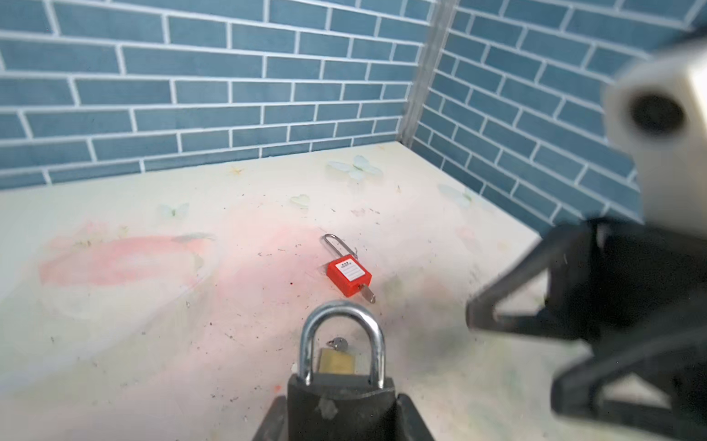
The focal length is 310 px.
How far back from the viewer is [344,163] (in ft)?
2.180

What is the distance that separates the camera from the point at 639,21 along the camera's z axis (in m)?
0.506

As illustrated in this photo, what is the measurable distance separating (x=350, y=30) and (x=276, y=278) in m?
0.494

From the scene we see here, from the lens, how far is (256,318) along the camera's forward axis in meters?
0.332

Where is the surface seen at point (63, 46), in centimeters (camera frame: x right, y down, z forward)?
(-37.5, -21.1, 38.7)

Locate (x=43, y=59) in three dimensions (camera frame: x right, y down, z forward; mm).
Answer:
(-397, -194, 382)

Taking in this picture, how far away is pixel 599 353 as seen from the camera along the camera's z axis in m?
0.113

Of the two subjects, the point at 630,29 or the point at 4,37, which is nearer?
the point at 4,37

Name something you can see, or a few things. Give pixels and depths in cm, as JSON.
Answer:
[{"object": "padlock", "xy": [342, 406], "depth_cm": 8.3}]

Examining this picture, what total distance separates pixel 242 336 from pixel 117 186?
0.324 metres

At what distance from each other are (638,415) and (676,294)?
5.8 centimetres

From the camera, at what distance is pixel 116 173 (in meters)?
0.498

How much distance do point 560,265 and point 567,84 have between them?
56.2 centimetres

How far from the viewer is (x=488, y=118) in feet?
2.339

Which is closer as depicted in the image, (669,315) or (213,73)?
(669,315)

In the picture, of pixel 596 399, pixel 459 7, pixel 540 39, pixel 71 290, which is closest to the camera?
pixel 596 399

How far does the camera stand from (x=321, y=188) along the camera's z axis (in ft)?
1.871

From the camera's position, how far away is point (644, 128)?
0.137 meters
